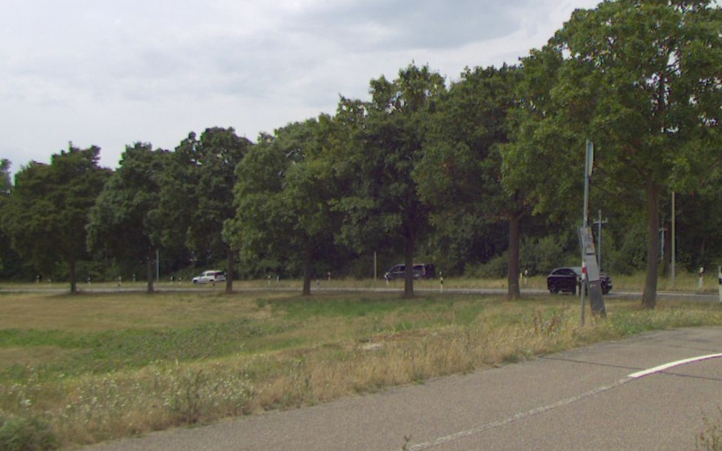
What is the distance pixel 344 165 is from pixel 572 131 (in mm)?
21327

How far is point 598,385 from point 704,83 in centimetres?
1985

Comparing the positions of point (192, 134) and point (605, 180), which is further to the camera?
point (192, 134)

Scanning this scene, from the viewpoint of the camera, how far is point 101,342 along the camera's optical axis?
4209 cm

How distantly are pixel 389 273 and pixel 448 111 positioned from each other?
36716mm

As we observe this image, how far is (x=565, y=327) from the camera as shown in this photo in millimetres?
13124

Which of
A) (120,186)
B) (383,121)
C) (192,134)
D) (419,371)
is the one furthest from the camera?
(120,186)

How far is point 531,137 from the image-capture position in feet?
81.4

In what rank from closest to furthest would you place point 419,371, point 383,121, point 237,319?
point 419,371 < point 383,121 < point 237,319

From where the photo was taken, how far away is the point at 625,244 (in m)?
67.3

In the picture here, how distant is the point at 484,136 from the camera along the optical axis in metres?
35.2

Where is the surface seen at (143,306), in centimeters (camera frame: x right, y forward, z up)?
(-1634, 6101, -591)

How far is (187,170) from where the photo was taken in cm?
6461

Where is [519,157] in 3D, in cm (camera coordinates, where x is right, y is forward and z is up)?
(514, 2569, 210)

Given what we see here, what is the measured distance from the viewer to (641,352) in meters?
11.0

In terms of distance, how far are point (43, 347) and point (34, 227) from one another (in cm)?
3650

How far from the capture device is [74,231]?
77.2 metres

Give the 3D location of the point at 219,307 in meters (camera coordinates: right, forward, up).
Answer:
(-9.34, 53.38, -5.27)

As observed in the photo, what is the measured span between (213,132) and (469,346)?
6055cm

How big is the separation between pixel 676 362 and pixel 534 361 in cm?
195

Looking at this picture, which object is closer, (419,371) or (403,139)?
(419,371)

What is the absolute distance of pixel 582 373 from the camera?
895 cm

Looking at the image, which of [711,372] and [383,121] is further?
[383,121]
